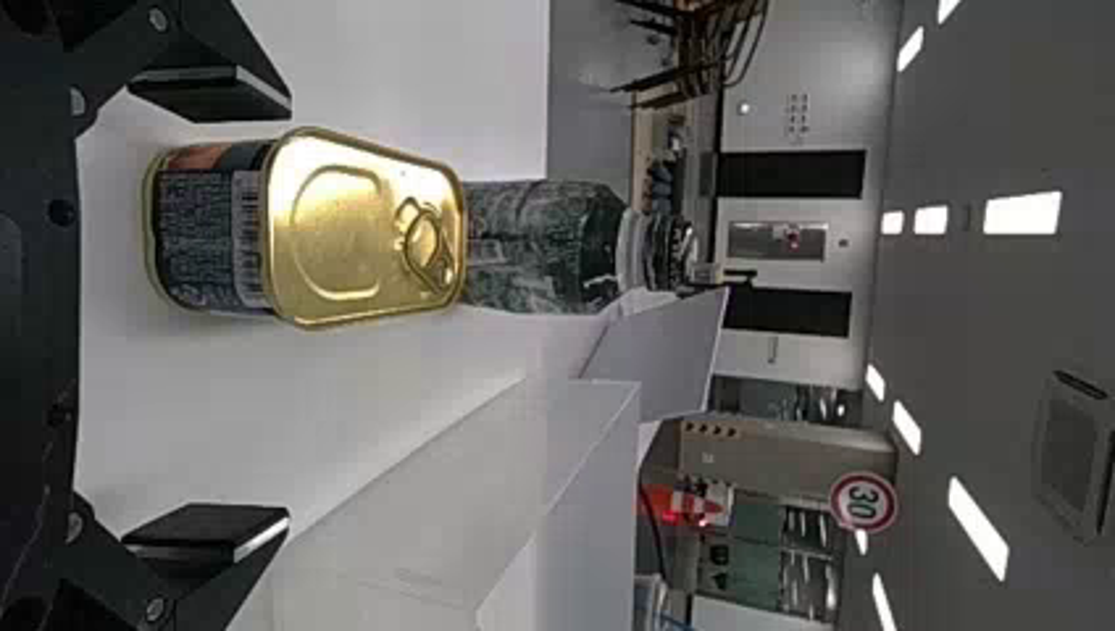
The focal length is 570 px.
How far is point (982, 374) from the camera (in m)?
4.67
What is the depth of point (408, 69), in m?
0.29
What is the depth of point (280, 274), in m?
0.15
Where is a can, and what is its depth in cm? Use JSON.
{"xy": [308, 224], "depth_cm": 16.0}
